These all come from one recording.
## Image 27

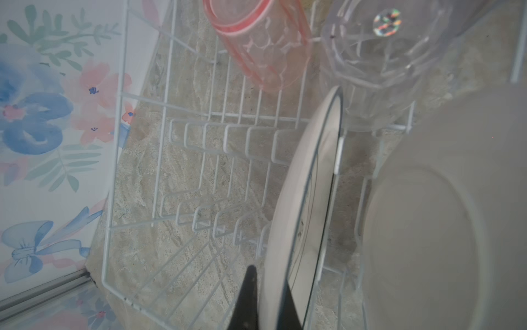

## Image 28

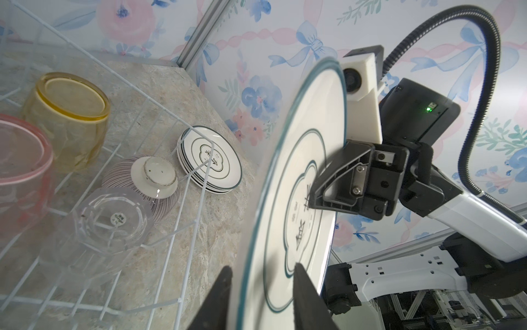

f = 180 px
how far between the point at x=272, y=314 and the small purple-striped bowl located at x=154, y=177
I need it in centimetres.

24.6 centimeters.

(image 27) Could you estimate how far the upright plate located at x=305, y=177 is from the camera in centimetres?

7.6 centimeters.

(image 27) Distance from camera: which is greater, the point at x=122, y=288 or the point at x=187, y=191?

The point at x=122, y=288.

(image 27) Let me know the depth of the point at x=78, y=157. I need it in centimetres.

35.2 centimeters.

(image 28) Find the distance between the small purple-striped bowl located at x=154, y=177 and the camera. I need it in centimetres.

27.2 centimeters.

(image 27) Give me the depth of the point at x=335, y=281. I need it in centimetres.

21.7 centimeters.

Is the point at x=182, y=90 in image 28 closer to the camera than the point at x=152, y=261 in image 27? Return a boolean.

False

